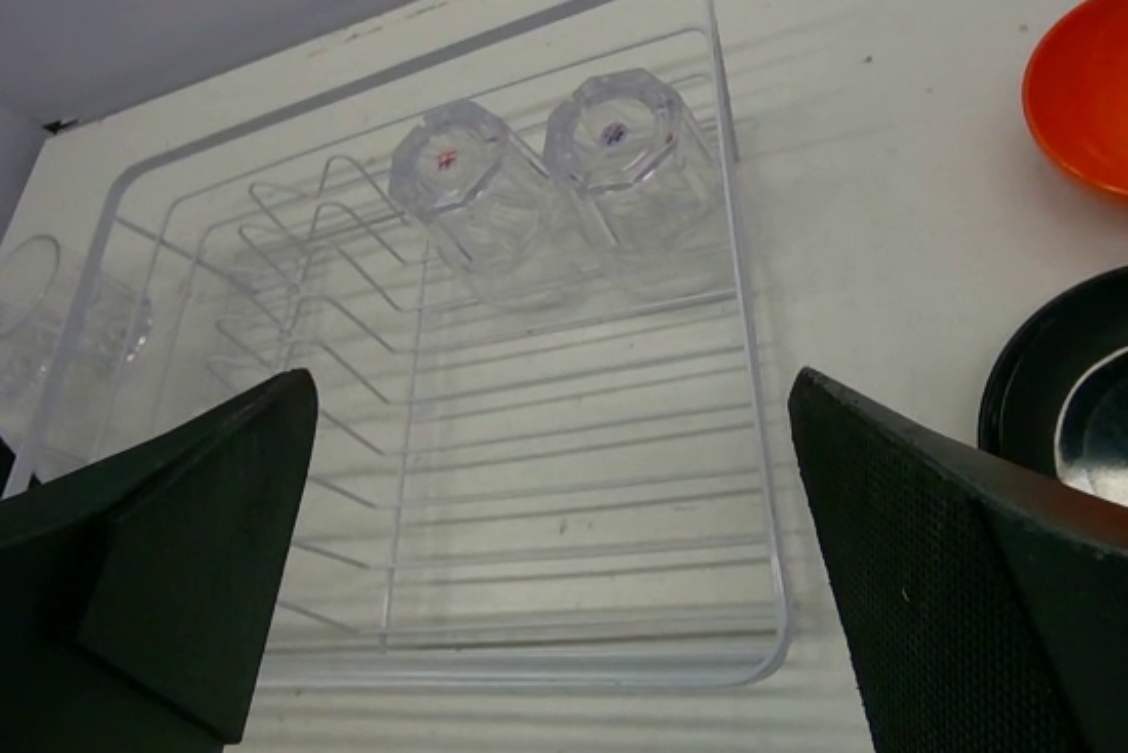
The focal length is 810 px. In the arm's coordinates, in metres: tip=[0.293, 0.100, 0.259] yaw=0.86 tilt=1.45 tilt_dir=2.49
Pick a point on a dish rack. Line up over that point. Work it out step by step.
Dish rack: at (540, 505)
Spot straight below the gripper: (817, 596)
Offset right in the image ≈ -0.128 m
Offset up in the image ≈ 0.054 m
Image right, in the arm's axes = (cos(yaw), sin(yaw)) = (cos(0.86), sin(0.86)) = (0.652, 0.758)
Image up, in the arm's axes = (-sin(yaw), cos(yaw)) = (-0.758, 0.652)
Move = offset right · image right + offset up · image up = -0.128 · (0.652, 0.758) + 0.054 · (-0.758, 0.652) = (-0.124, -0.062) m
New position = tip + move = (0.293, 0.100) + (-0.124, -0.062) = (0.169, 0.038) m
Distance to move = √((-0.124)² + (-0.062)²) = 0.139 m
Lined up to begin with (within 0.02 m)? 0.139 ≥ 0.02, so no
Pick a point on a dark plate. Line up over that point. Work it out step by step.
Dark plate: at (1085, 407)
Spot straight below the gripper: (817, 596)
Offset right in the image ≈ 0.115 m
Offset up in the image ≈ 0.055 m
Image right, in the arm's axes = (cos(yaw), sin(yaw)) = (cos(0.86), sin(0.86)) = (0.652, 0.758)
Image up, in the arm's axes = (-sin(yaw), cos(yaw)) = (-0.758, 0.652)
Move = offset right · image right + offset up · image up = 0.115 · (0.652, 0.758) + 0.055 · (-0.758, 0.652) = (0.033, 0.123) m
New position = tip + move = (0.293, 0.100) + (0.033, 0.123) = (0.326, 0.223) m
Distance to move = √(0.033² + 0.123²) = 0.127 m
Lined up to begin with (within 0.02 m)? 0.127 ≥ 0.02, so no
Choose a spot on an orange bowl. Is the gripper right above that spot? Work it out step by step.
Orange bowl: at (1108, 74)
Spot straight below the gripper: (817, 596)
Offset right in the image ≈ 0.165 m
Offset up in the image ≈ 0.192 m
Image right, in the arm's axes = (cos(yaw), sin(yaw)) = (cos(0.86), sin(0.86)) = (0.652, 0.758)
Image up, in the arm's axes = (-sin(yaw), cos(yaw)) = (-0.758, 0.652)
Move = offset right · image right + offset up · image up = 0.165 · (0.652, 0.758) + 0.192 · (-0.758, 0.652) = (-0.038, 0.250) m
New position = tip + move = (0.293, 0.100) + (-0.038, 0.250) = (0.255, 0.350) m
Distance to move = √((-0.038)² + 0.250²) = 0.253 m
Lined up (within 0.02 m)? 0.253 ≥ 0.02, so no
